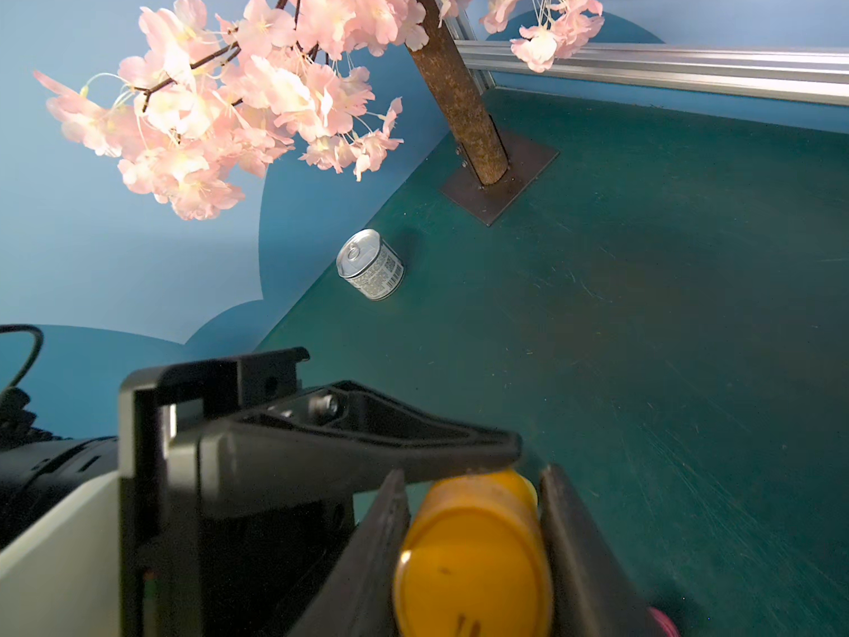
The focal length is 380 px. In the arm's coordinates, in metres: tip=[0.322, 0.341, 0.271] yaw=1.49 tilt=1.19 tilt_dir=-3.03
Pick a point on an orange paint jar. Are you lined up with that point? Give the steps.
Orange paint jar: pixel (475, 552)
Where the gripper would land, going straight down: (620, 569)
Gap right in the image ≈ 0.010 m (as if seen from straight overhead; perspective puts the point's pixel left of the landing spot)
Gap up in the image ≈ -0.013 m (as if seen from straight overhead; perspective puts the point's pixel above the landing spot)
Image right, in the arm's axes = (cos(yaw), sin(yaw)) = (cos(1.49), sin(1.49)) = (0.081, 0.997)
Image up, in the arm's axes = (-sin(yaw), cos(yaw)) = (-0.997, 0.081)
Move = gap right · image right + gap up · image up = 0.010 · (0.081, 0.997) + (-0.013) · (-0.997, 0.081) = (0.014, 0.009) m
Goal = tip + move = (0.322, 0.341) + (0.014, 0.009) = (0.336, 0.350) m
Distance to move = √(0.014² + 0.009²) = 0.017 m
Lined up (within 0.02 m)? 0.017 < 0.02, so yes
